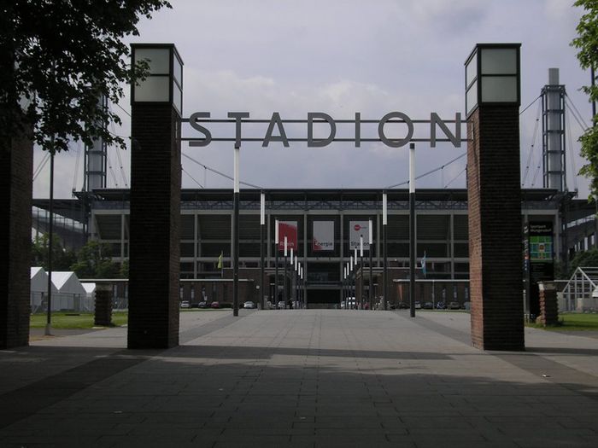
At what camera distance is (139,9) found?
1373 centimetres

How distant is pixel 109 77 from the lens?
47.3 feet

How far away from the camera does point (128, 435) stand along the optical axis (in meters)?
8.28

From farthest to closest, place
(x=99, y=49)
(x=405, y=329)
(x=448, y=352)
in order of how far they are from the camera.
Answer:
1. (x=405, y=329)
2. (x=448, y=352)
3. (x=99, y=49)

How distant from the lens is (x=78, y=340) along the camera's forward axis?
2255 cm

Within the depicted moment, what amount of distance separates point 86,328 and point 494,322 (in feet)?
54.5

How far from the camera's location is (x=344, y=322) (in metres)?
33.4

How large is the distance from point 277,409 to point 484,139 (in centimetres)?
1094

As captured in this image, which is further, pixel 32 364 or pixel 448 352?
pixel 448 352

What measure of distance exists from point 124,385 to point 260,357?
4815 millimetres

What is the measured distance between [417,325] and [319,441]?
23.8m

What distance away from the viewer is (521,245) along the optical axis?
1828cm

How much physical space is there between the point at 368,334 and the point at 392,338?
1.69 m

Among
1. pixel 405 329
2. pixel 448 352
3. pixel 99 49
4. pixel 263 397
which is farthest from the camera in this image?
pixel 405 329

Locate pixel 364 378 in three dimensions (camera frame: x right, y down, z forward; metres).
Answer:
(1.07, 2.54, 13.15)

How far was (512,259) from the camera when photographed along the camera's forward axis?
60.4 feet

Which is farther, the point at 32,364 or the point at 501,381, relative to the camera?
the point at 32,364

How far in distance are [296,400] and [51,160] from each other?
1805cm

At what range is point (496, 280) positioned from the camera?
18.5 meters

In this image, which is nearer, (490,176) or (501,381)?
(501,381)

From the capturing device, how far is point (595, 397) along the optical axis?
11.1 meters

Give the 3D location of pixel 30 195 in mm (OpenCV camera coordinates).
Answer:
(-6598, -692, 19656)

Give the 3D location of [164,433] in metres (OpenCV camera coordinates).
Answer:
(-1.41, 2.20, 8.41)
